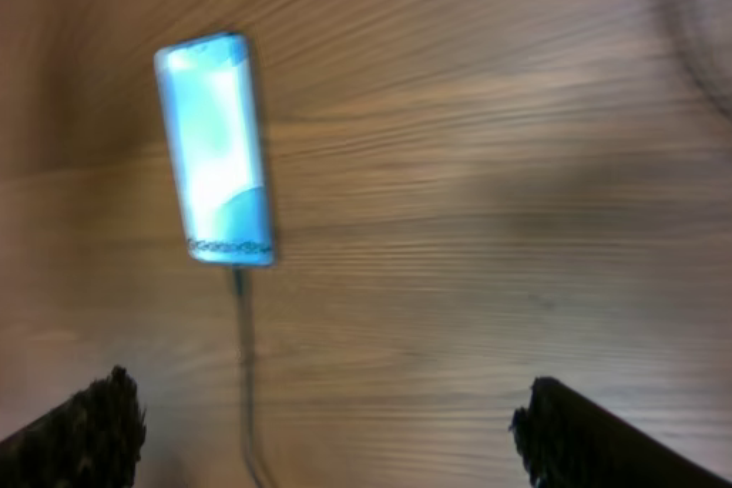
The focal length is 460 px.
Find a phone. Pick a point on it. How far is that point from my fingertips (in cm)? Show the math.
Where the fingertips would meet: pixel (341, 399), depth ≈ 9.5 cm
Phone: pixel (201, 66), depth ≈ 31.6 cm
Forward = object depth - fingertip depth = 31.6 - 9.5 = 22.1 cm
Right of the fingertips ≈ -9.6 cm
Down from the fingertips ≈ -14.7 cm
Straight-line distance = √(forward² + right² + down²) = √(22.1² + (-9.6)² + (-14.7)²) = 28.2 cm
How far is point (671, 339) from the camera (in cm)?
22.7
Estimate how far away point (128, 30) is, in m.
0.351
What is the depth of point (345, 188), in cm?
29.4
